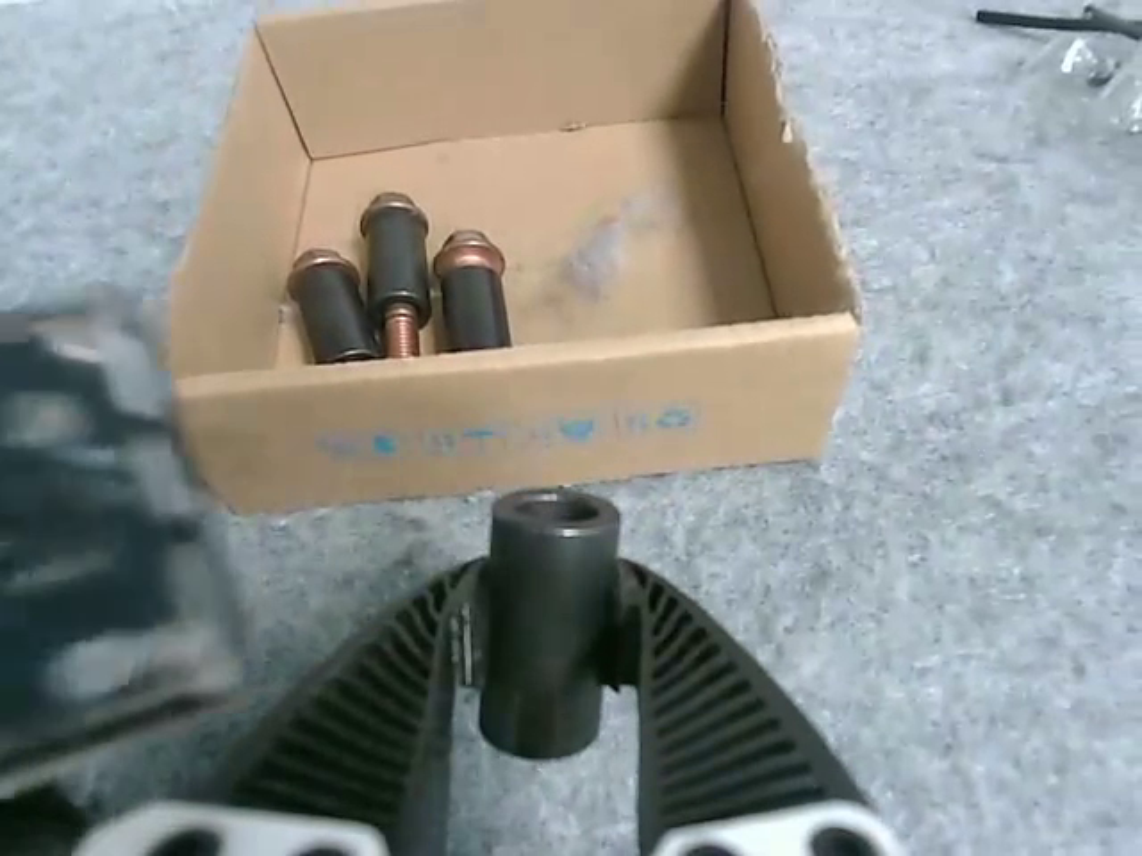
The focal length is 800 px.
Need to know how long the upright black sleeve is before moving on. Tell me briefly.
Probably 1.6 in.
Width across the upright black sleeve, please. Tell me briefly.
0.9 in or so.
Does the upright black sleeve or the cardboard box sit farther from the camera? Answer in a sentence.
I think the cardboard box.
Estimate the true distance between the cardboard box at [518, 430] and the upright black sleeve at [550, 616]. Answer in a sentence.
They're about 2.9 in apart.
